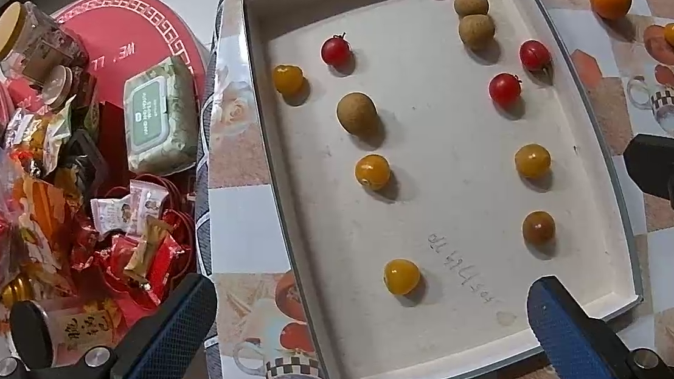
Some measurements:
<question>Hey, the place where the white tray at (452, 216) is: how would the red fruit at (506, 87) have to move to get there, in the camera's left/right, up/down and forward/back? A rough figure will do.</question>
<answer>38 millimeters to the left / 86 millimeters down / 3 millimeters forward</answer>
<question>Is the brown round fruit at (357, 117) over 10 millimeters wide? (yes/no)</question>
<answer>yes</answer>
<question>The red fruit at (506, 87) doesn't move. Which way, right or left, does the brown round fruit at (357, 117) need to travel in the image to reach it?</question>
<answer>right</answer>
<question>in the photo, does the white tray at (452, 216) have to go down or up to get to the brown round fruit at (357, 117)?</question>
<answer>up</answer>
